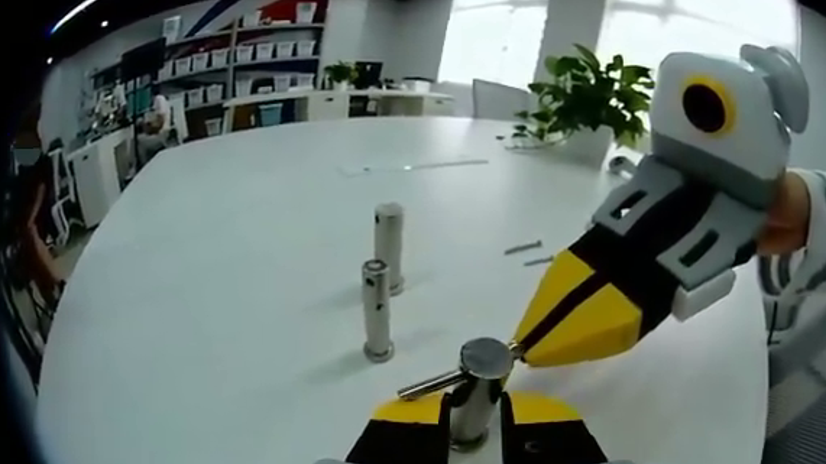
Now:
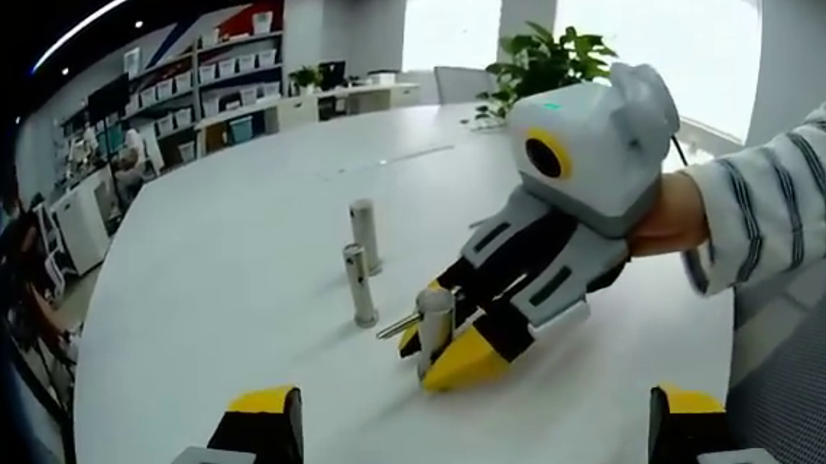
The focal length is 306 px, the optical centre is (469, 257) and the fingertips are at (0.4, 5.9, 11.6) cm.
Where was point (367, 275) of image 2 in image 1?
[388, 299]
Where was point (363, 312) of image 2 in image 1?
[376, 343]
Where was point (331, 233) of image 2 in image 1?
[348, 237]
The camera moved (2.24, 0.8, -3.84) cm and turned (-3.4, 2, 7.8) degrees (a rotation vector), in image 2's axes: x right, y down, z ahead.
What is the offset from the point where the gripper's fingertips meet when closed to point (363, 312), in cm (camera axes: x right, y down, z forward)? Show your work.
Match in image 1: (376, 343)
Lens distortion: too large to triangulate
Depth ≈ 20.4 cm
Right of the camera ≈ -7.5 cm
Down from the camera ≈ 3.9 cm
From the fingertips = (right, down, depth) - fingertips = (-7.5, 3.9, 20.4) - (0.4, 5.9, 11.6) = (-7.9, -2.0, 8.8) cm
If I closed now, would that point be between the fingertips? no
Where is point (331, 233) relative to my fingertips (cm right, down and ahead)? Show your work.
Match in image 1: (348, 237)
Lens distortion: small
Without the rotation = (348, 237) rotated by (3.4, -2, -7.8) degrees = (332, 236)
Shift in y = 236 - 233 = 3 px, too small to triangulate
Depth ≈ 31.4 cm
Right of the camera ≈ -15.3 cm
Down from the camera ≈ -2.7 cm
From the fingertips = (right, down, depth) - fingertips = (-15.3, -2.7, 31.4) - (0.4, 5.9, 11.6) = (-15.7, -8.6, 19.8) cm
If I closed now, would that point be between the fingertips? no
